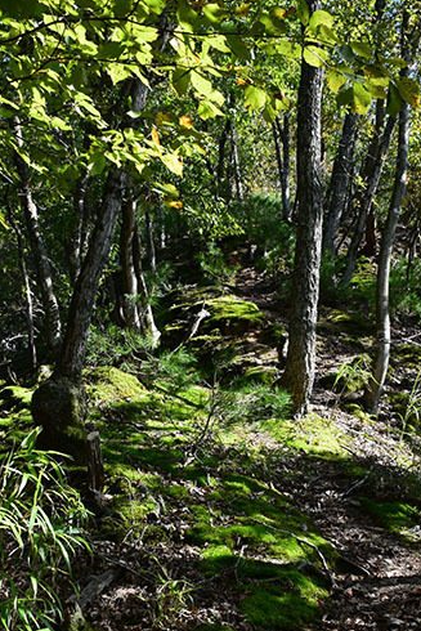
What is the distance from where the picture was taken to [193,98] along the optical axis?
2.51 m

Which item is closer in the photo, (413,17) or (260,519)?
(260,519)

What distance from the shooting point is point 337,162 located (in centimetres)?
1685

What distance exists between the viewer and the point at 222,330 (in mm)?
10864

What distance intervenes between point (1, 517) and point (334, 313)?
426 inches

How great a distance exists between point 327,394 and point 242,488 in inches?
152

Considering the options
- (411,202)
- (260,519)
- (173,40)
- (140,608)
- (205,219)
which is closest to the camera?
(173,40)

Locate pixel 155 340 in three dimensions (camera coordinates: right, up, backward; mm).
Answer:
(-882, -450, -10440)

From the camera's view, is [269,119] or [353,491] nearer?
[269,119]

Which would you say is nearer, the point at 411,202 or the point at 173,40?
the point at 173,40

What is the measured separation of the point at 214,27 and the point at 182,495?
361cm

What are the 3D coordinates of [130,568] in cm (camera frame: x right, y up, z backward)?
(-51, -158, -381)

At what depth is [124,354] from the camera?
9.31m

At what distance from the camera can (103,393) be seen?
7111 mm

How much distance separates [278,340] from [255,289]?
5.17 m

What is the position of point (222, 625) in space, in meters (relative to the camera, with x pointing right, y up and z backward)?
(0.06, -1.87, -3.60)

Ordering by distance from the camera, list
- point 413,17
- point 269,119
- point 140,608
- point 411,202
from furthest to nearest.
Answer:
point 411,202
point 413,17
point 140,608
point 269,119

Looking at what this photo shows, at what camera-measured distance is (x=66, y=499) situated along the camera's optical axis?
3533 mm

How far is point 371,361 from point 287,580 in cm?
676

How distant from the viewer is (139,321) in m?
10.8

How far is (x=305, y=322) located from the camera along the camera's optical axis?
7.68m

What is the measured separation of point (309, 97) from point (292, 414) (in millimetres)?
3597

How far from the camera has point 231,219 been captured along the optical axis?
1414cm
